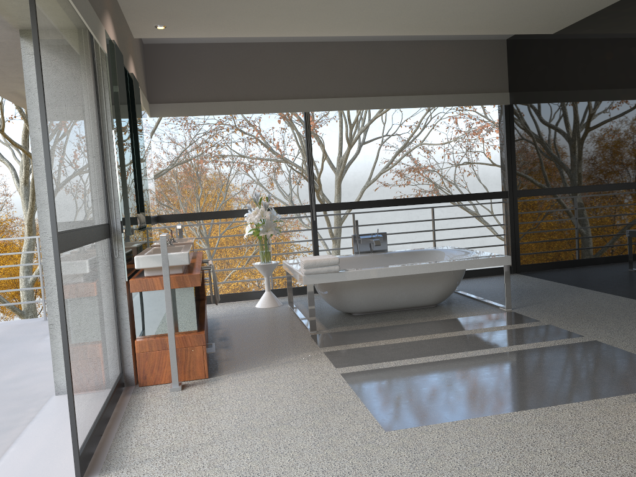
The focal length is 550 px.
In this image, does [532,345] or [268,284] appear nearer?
[532,345]

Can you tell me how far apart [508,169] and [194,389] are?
518 cm

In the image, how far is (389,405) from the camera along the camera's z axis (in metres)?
3.00

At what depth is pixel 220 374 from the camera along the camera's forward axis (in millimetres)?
3761

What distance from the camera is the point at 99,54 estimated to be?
11.5 ft

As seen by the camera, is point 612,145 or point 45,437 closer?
point 45,437

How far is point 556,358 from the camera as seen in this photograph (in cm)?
361

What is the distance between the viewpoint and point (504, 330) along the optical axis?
4.39m

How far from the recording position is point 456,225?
8.77m

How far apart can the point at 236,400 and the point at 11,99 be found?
4.01 meters

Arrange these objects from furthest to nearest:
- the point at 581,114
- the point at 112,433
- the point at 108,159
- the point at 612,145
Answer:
1. the point at 581,114
2. the point at 612,145
3. the point at 108,159
4. the point at 112,433

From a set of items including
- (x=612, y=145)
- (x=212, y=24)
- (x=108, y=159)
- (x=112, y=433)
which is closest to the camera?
(x=112, y=433)

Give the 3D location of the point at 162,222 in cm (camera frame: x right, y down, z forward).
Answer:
(-178, -13, 630)

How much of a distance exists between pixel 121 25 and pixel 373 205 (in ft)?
11.6

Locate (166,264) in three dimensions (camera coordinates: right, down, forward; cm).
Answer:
(-95, 20, 345)

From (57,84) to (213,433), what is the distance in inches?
119

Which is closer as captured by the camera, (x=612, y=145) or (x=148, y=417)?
(x=148, y=417)

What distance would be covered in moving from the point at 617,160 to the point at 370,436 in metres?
4.08

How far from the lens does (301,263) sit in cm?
490

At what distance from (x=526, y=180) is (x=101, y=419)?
18.5 ft

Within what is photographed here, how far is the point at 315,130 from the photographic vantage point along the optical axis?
15.8 m

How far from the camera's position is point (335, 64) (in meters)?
6.58

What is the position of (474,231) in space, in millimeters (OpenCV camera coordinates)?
(2524, -16, 8899)
